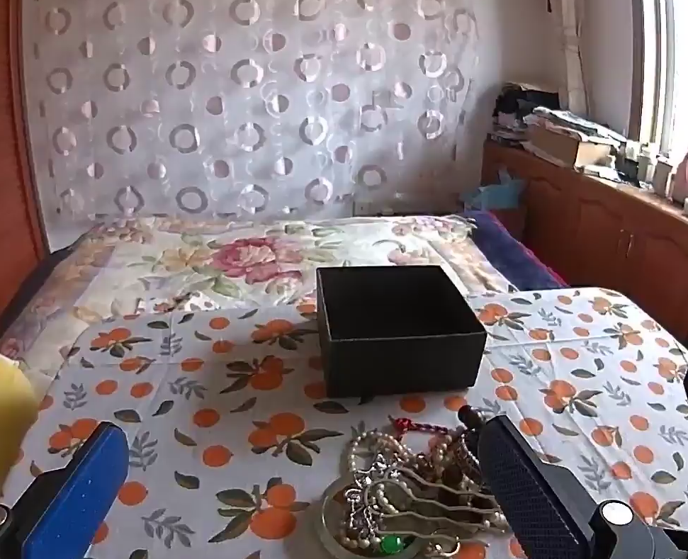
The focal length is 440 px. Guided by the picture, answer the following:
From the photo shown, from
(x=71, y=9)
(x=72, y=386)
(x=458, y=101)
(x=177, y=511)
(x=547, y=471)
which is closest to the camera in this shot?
(x=547, y=471)

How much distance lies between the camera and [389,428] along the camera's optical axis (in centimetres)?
31.4

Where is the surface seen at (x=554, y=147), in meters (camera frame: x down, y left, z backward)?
(-0.610, -0.973, -1.774)

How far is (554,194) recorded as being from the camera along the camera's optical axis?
179.3cm

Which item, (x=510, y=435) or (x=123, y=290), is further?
(x=123, y=290)

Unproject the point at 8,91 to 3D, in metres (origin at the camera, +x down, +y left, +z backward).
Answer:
(-0.553, 0.925, -0.875)

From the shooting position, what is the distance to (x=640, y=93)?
5.142ft

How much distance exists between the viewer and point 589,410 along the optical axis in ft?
1.073

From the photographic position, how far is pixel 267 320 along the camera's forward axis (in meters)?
0.442

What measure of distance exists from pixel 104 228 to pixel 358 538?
4.627 feet

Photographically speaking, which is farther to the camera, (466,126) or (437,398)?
(466,126)

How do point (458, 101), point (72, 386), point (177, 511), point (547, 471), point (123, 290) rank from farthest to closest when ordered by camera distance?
point (458, 101) → point (123, 290) → point (72, 386) → point (177, 511) → point (547, 471)

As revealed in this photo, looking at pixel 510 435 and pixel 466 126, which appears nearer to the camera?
pixel 510 435

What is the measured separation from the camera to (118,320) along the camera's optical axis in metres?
0.429

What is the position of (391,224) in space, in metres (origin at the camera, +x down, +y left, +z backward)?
(-0.187, -0.164, -1.489)

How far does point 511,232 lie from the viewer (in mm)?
2000

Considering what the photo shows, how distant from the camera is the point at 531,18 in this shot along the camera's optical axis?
2.027m

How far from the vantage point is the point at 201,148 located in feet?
6.592

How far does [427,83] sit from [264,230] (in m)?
1.285

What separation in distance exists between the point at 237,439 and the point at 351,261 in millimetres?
974

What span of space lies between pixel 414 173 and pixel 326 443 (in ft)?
7.003

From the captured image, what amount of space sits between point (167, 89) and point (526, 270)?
69.36 inches

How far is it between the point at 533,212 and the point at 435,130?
0.676m
